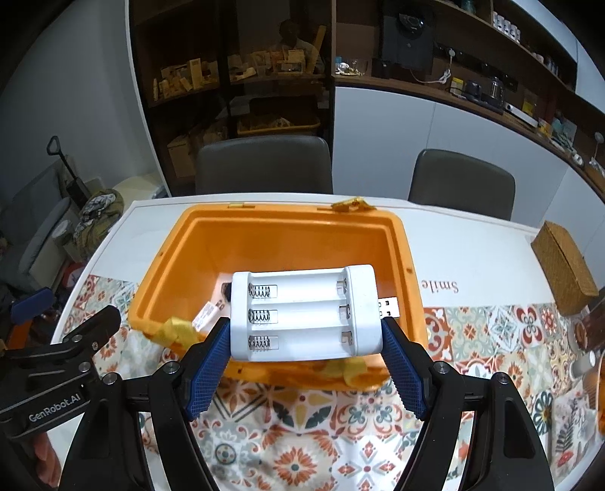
Laying a cloth over one half of the frame, right or left, which half leaves the part of the orange bin at (405, 265) uncovered?
1. left
2. right
=> 1
To centre the orange bin at (405, 265) in the frame, would a left or right pan of the camera help?
1. left
2. right
=> 2
